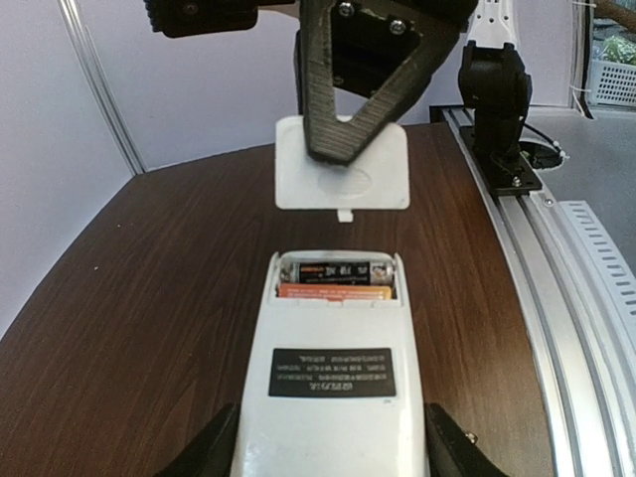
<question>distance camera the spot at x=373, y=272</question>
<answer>About 13.1 centimetres.</answer>
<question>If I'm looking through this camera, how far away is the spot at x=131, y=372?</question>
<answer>About 27.1 centimetres.</answer>
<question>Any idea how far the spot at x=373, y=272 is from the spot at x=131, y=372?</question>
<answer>About 27.2 centimetres.</answer>
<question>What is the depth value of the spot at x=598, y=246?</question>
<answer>About 25.7 centimetres.</answer>
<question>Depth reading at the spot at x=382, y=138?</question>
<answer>About 11.5 centimetres.</answer>
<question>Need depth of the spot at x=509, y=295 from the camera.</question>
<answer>About 25.1 centimetres.</answer>
